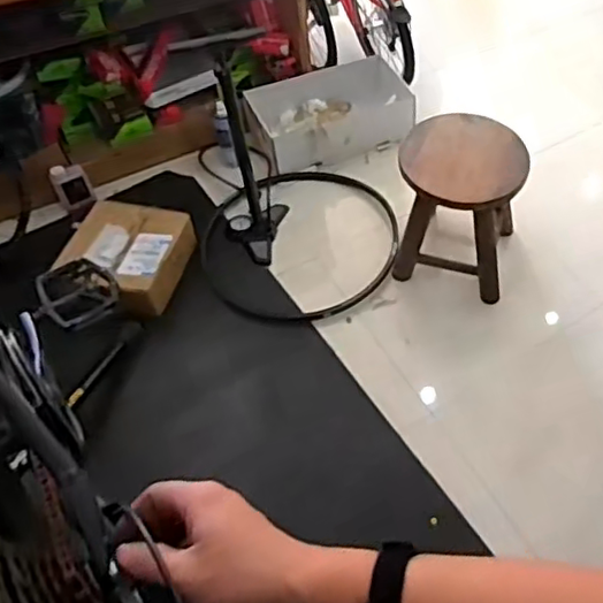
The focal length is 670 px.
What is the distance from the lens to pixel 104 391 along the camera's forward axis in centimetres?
179.2

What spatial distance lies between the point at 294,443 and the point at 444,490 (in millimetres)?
376

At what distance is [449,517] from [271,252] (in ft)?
3.107

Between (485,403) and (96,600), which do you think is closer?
(96,600)

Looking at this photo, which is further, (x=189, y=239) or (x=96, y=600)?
(x=189, y=239)

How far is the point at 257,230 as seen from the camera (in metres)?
2.157

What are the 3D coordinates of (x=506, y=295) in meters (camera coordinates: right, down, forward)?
(0.596, -0.016, 1.882)

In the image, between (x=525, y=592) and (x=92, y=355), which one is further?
(x=92, y=355)

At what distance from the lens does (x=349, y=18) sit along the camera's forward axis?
255.6cm

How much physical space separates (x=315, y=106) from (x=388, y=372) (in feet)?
3.718

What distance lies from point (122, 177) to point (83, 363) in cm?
79.6

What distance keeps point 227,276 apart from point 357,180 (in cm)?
54.8

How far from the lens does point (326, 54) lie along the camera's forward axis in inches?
95.89

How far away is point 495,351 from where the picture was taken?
1.824 metres

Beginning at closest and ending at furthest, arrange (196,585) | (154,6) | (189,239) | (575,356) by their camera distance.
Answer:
(196,585) < (575,356) < (189,239) < (154,6)

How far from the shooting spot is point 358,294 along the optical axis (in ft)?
6.520

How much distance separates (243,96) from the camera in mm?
2358

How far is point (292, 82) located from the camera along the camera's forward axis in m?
2.422

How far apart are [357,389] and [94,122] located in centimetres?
125.2

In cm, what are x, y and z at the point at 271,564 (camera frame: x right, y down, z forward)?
(-1.3, 16.1, 46.1)

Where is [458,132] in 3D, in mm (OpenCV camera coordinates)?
(421, -456, 1728)

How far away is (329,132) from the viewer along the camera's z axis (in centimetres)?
221.0

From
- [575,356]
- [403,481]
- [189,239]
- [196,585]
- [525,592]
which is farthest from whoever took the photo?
[189,239]
